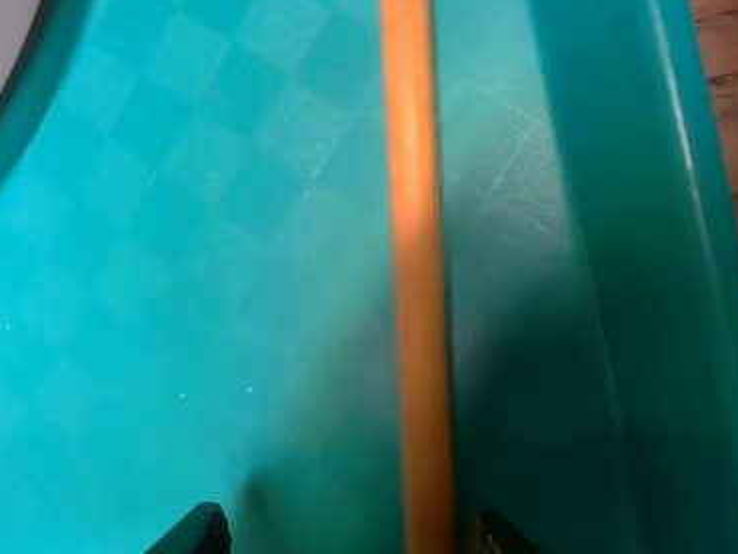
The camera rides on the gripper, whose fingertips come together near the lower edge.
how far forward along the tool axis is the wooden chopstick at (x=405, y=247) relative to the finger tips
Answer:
~0.9 inches.
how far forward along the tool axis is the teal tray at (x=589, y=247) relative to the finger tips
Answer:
~0.7 inches.
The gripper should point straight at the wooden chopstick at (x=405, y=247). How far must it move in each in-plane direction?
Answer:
0.4 inches right; 1.5 inches up.
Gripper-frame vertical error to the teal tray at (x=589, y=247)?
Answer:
1.6 inches up.
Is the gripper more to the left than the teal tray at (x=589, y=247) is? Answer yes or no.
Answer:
Yes.
